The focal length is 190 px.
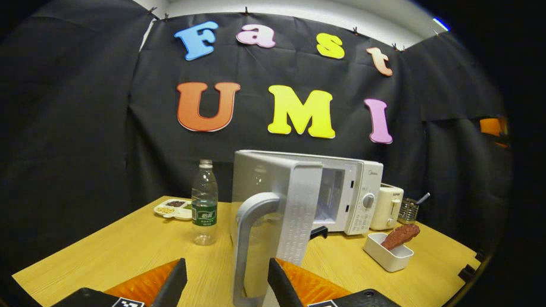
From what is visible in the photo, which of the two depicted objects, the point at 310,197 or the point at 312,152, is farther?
the point at 312,152

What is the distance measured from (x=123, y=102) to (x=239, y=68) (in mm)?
609

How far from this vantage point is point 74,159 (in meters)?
0.432

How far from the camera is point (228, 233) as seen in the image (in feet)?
1.446

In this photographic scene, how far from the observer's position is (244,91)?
2.915ft

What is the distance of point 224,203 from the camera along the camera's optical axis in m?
0.701

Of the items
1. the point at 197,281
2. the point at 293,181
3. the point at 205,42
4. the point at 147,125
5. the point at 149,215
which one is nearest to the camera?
the point at 293,181

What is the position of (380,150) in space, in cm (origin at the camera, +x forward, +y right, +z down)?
(94.7, 60.2, -4.1)

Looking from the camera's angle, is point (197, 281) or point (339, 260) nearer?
point (197, 281)

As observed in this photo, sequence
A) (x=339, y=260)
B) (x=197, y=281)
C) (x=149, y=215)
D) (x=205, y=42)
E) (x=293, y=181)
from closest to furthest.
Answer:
(x=293, y=181), (x=197, y=281), (x=339, y=260), (x=149, y=215), (x=205, y=42)

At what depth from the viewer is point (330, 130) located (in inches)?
36.80

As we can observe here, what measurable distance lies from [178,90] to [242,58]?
0.392 m

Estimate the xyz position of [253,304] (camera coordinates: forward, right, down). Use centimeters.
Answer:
(14.8, -1.0, 18.7)

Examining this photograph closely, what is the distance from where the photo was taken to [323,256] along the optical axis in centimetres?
36.3

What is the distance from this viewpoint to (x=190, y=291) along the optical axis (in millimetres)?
197

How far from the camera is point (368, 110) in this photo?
3.123ft

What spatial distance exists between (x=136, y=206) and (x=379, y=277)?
100.0 cm

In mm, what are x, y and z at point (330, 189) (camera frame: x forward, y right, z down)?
(526, 170, 112)

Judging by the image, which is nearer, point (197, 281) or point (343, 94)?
point (197, 281)

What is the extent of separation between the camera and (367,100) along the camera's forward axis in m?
0.958

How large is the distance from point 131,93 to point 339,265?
3.647 ft

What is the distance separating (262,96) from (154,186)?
72.1cm

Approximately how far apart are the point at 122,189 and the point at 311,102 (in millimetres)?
1034
